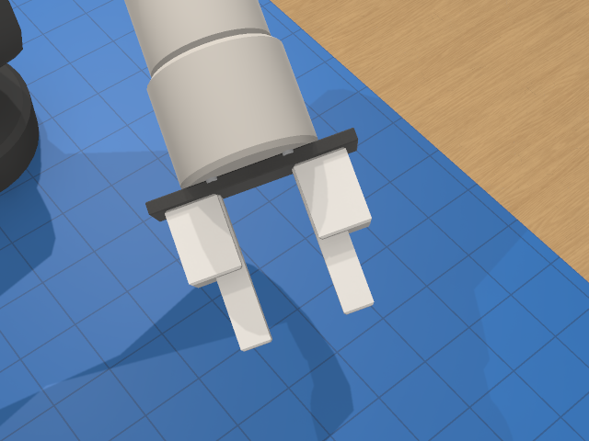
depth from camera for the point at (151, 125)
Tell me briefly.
Approximately 24.3 in.
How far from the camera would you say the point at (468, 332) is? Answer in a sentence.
It's 21.2 in away.
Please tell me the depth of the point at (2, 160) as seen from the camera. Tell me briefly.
About 22.1 in.
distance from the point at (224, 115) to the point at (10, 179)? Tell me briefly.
Approximately 9.5 in.
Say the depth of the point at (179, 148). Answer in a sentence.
The depth is 15.5 in.
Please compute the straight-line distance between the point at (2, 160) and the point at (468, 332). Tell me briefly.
approx 11.3 in
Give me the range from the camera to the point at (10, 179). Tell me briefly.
Approximately 22.7 in.
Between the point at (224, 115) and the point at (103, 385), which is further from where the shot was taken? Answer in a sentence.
That would be the point at (103, 385).
